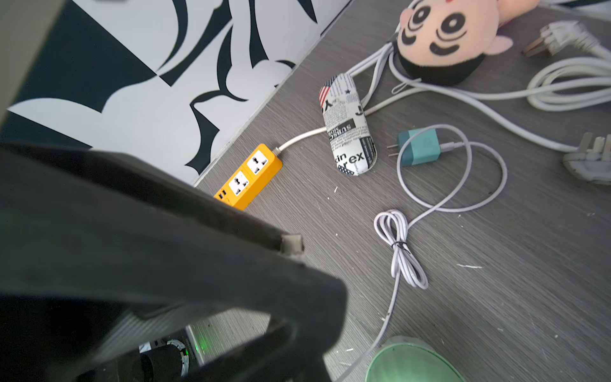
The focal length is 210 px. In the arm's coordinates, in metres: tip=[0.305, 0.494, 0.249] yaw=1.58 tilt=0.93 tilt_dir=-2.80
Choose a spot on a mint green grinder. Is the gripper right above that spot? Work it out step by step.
Mint green grinder: pixel (406, 361)
Going straight down, the gripper lands at: (363, 298)
Gap right in the image: about 0.042 m
Gap up in the image: about -0.041 m
Image right, in the arm's axes = (cos(yaw), sin(yaw)) = (cos(1.58), sin(1.58)) = (-0.009, 1.000)
Image up, in the arm's axes = (-sin(yaw), cos(yaw)) = (-1.000, -0.009)
Move = gap right * image right + gap up * image up = 0.042 * (-0.009, 1.000) + (-0.041) * (-1.000, -0.009) = (0.041, 0.042) m
Target = tip + move = (0.305, 0.494) + (0.041, 0.042) = (0.346, 0.536) m
Distance to move = sqrt(0.041^2 + 0.042^2) = 0.059 m
Lined up (within 0.02 m)? 0.059 >= 0.02, so no
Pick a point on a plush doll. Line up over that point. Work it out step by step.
Plush doll: pixel (446, 38)
Going straight down, the gripper lands at: (363, 298)
Gap right in the image: about 0.139 m
Gap up in the image: about 0.269 m
Image right, in the arm's axes = (cos(yaw), sin(yaw)) = (cos(1.58), sin(1.58)) = (-0.009, 1.000)
Image up, in the arm's axes = (-sin(yaw), cos(yaw)) = (-1.000, -0.009)
Move = gap right * image right + gap up * image up = 0.139 * (-0.009, 1.000) + 0.269 * (-1.000, -0.009) = (-0.270, 0.137) m
Target = tip + move = (0.305, 0.494) + (-0.270, 0.137) = (0.035, 0.631) m
Distance to move = sqrt((-0.270)^2 + 0.137^2) = 0.303 m
Already lined up (within 0.02 m)? 0.303 >= 0.02, so no
